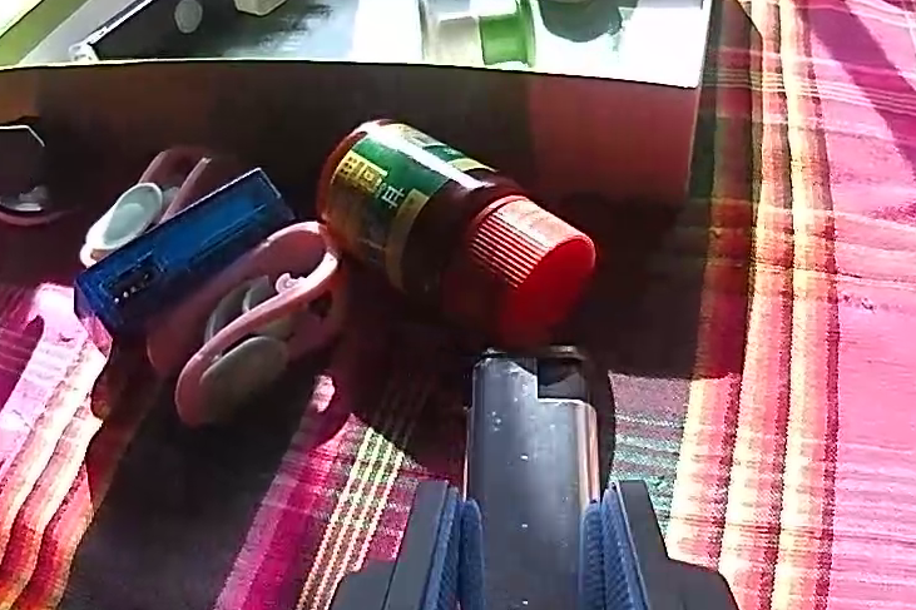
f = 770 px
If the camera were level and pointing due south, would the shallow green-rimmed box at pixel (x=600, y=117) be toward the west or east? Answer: west
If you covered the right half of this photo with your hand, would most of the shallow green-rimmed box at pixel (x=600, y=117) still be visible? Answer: no
